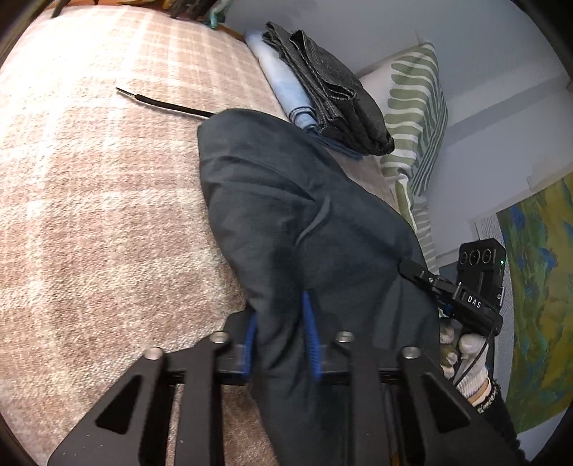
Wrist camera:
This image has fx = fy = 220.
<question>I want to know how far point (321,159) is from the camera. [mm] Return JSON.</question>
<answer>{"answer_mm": 179}</answer>
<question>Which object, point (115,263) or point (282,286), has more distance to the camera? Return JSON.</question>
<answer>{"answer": "point (282,286)"}</answer>
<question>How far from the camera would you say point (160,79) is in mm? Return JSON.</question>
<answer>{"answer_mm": 124}</answer>
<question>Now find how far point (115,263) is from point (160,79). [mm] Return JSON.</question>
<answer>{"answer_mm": 151}</answer>
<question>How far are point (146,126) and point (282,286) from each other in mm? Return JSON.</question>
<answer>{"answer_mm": 127}</answer>
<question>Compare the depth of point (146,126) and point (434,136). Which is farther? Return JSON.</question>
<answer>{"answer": "point (434,136)"}</answer>
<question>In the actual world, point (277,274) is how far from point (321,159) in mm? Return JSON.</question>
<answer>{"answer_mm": 117}</answer>
